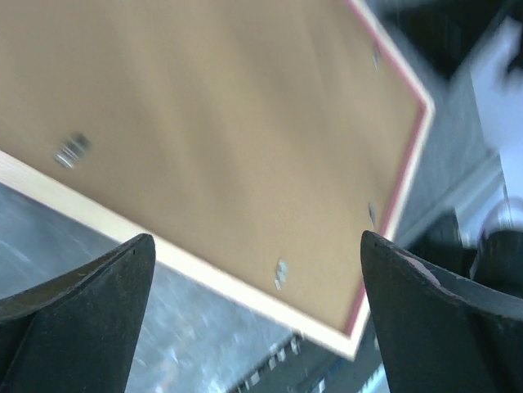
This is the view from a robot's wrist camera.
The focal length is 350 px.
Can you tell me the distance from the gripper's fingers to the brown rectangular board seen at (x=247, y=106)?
About 19.2 centimeters.
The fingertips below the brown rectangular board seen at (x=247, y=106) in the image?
Yes.
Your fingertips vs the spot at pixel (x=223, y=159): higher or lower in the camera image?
Lower.
